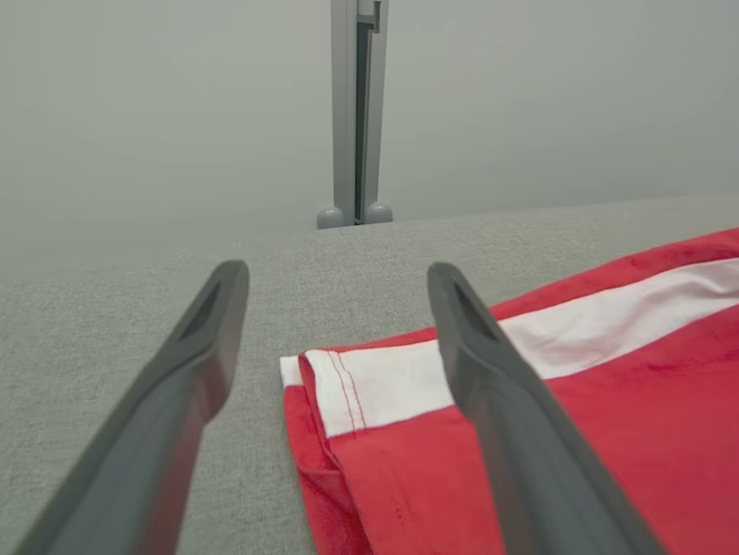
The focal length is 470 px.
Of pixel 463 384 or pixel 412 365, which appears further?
pixel 412 365

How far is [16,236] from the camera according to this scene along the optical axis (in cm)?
58.0

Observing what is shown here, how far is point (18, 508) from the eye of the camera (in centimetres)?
17.6

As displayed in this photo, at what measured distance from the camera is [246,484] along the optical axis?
0.614 ft

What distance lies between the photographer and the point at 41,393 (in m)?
0.222

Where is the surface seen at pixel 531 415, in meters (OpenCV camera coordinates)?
(0.024, 0.020, 0.071)

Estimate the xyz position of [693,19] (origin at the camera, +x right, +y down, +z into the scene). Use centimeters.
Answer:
(43.2, -34.3, 59.8)

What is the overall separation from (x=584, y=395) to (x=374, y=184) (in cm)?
48.6

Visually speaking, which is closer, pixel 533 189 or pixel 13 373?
pixel 13 373

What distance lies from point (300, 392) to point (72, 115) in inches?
19.40

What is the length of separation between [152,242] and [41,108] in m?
0.207

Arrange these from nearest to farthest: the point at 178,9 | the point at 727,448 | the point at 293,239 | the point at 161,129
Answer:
the point at 727,448 < the point at 293,239 < the point at 178,9 < the point at 161,129

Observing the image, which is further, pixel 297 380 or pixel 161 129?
pixel 161 129

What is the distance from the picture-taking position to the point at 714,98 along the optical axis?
67.3 cm

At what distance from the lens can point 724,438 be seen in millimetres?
199

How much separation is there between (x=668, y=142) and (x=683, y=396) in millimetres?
629

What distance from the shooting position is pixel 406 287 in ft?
0.967

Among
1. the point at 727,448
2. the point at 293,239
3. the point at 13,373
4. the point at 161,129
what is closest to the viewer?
the point at 727,448

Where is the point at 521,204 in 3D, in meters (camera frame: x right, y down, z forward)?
(0.232, -0.113, 0.720)

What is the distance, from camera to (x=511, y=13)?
55.3 cm

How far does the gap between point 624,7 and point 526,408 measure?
0.689m

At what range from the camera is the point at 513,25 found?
22.12 inches

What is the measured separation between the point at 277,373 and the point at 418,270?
0.403ft
